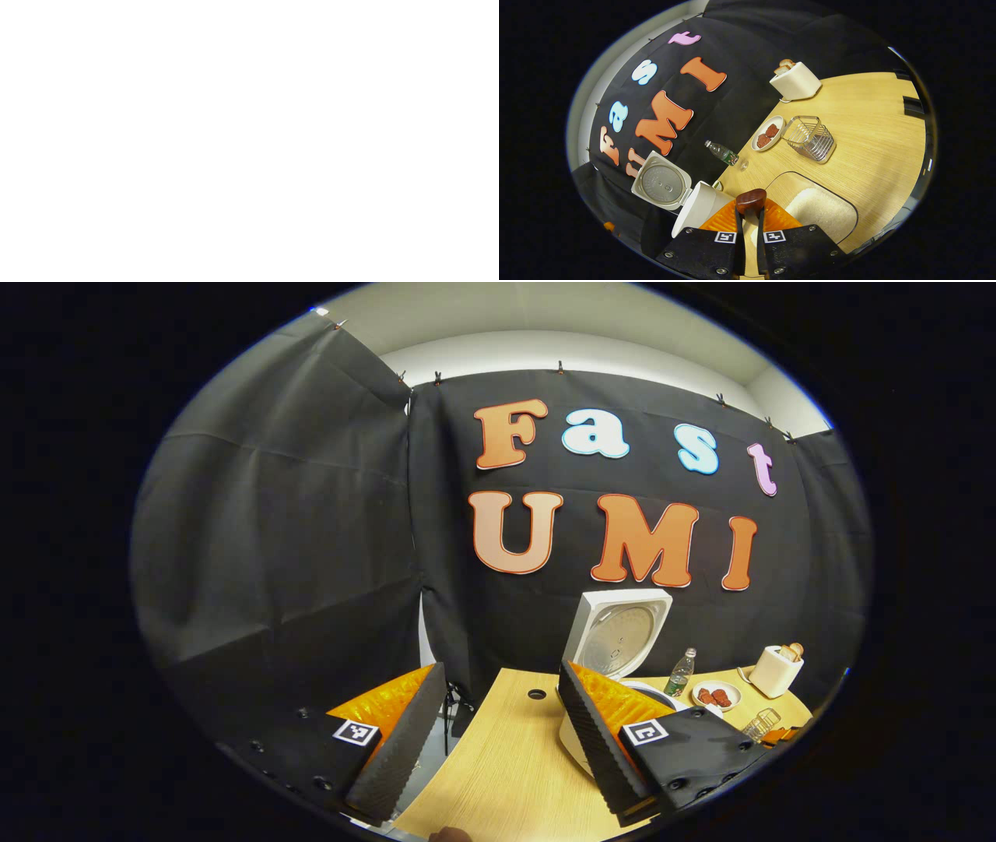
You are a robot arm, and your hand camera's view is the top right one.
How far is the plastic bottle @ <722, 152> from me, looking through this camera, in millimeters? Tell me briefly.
From the viewpoint of this photo, the plastic bottle @ <722, 152> is 515 millimeters away.
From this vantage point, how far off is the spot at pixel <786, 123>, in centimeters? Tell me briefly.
In camera coordinates, the spot at pixel <786, 123> has a depth of 50.4 centimeters.
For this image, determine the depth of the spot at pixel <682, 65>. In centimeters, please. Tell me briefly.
The spot at pixel <682, 65> appears at a camera distance of 55.5 centimeters.
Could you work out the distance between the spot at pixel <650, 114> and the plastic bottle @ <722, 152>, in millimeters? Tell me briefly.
The distance of the spot at pixel <650, 114> from the plastic bottle @ <722, 152> is about 551 millimeters.
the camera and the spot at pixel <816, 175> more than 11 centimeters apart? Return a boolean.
True
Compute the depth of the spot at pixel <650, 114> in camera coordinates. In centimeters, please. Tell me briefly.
The distance from the camera to the spot at pixel <650, 114> is 56.8 centimeters.
